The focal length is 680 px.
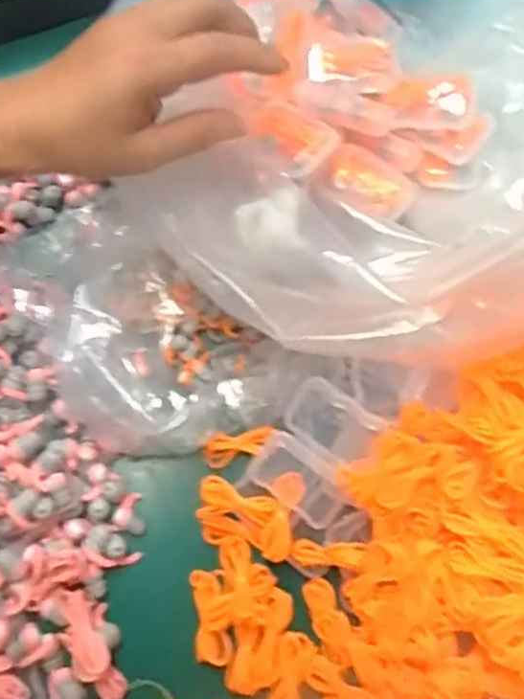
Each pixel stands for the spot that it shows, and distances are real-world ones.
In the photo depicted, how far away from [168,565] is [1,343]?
32.7cm

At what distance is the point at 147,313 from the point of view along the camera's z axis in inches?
17.19

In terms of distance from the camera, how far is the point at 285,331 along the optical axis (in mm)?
348

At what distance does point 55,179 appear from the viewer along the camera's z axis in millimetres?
449

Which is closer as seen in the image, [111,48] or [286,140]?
[111,48]

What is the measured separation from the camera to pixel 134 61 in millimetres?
276

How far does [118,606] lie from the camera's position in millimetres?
663

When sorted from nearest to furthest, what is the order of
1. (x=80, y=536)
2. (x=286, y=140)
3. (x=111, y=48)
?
1. (x=111, y=48)
2. (x=286, y=140)
3. (x=80, y=536)

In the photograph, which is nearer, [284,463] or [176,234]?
[176,234]

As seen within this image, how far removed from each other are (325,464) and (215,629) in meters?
0.113

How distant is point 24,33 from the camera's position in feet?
1.614

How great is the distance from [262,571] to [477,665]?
12.2 cm

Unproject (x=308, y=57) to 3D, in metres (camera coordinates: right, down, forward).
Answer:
(0.028, -0.172, 0.384)

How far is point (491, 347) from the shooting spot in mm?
355

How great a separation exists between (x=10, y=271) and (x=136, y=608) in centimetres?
38.0

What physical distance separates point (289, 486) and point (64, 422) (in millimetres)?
144

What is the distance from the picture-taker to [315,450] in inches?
16.20

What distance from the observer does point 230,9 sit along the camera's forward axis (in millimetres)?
302

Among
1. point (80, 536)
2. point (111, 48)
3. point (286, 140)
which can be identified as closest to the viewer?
point (111, 48)

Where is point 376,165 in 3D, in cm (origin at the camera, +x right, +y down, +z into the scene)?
(6.7, -11.0, 40.0)

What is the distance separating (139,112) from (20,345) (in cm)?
19.4

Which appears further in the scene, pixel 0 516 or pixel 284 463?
pixel 284 463

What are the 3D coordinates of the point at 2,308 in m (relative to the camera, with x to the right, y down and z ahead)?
(-0.163, -0.025, 0.412)
